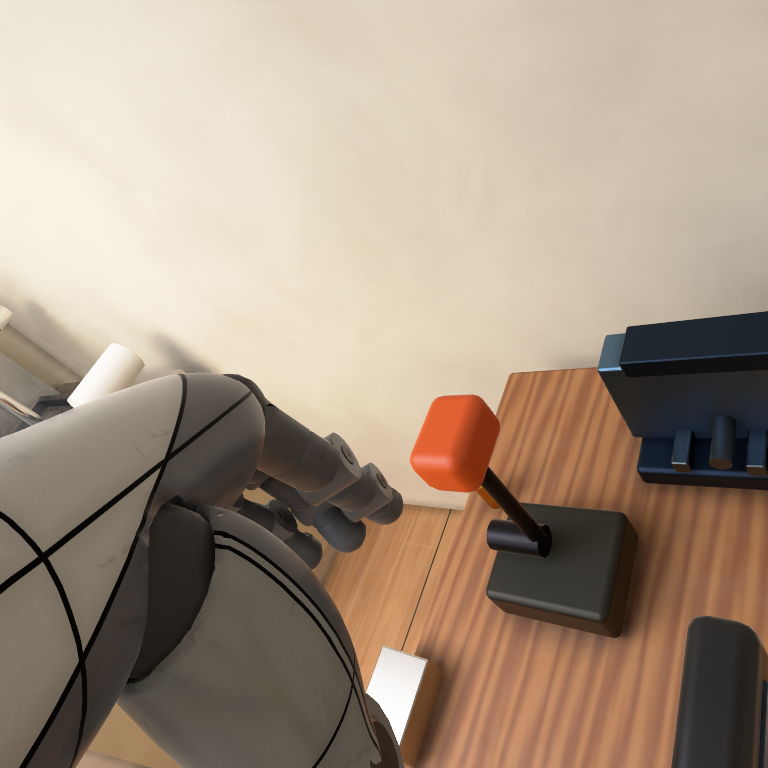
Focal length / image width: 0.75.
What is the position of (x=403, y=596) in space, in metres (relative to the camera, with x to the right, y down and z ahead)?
(0.063, 0.683, 1.875)

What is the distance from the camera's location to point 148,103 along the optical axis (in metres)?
0.982

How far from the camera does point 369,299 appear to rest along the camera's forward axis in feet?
3.922

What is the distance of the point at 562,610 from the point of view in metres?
0.685

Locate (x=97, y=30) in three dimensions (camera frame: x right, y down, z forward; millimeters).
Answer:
(-441, -544, 898)

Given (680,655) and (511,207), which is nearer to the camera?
(680,655)

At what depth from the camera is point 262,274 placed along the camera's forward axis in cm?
126.8

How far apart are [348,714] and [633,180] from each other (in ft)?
2.680

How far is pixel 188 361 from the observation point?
1.809 m

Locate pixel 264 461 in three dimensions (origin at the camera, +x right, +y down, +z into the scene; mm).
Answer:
(-31, 20, 151)

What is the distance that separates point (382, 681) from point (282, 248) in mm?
798

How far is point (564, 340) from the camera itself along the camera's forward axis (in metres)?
1.072

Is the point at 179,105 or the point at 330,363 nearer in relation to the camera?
the point at 179,105

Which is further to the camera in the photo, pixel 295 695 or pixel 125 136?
pixel 125 136

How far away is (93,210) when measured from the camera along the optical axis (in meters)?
1.315

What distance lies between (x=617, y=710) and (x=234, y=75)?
3.209ft

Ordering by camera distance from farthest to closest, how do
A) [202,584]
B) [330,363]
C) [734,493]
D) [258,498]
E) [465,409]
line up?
1. [258,498]
2. [330,363]
3. [734,493]
4. [465,409]
5. [202,584]

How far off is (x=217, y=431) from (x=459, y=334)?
1.091 m

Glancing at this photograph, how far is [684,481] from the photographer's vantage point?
74.6cm

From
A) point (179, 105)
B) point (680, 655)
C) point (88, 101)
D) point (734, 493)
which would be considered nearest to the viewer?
point (680, 655)

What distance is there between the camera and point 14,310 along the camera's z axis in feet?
6.628

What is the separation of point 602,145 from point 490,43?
189 millimetres

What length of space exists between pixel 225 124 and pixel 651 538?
890 mm
